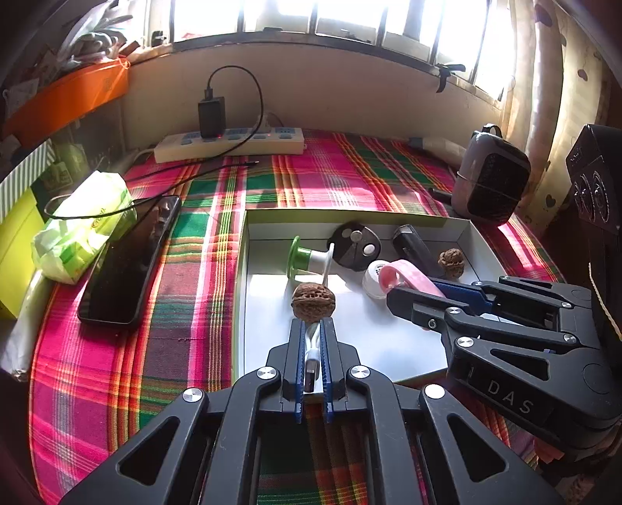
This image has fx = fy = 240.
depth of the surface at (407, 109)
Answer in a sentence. The photo places the surface at (407, 109) at a depth of 16.8 inches.
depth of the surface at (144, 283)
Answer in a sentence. The photo places the surface at (144, 283) at a depth of 6.2 inches.
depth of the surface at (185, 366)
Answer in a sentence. The photo places the surface at (185, 366) at a depth of 5.3 inches.
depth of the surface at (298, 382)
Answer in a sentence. The photo places the surface at (298, 382) at a depth of 2.9 inches.
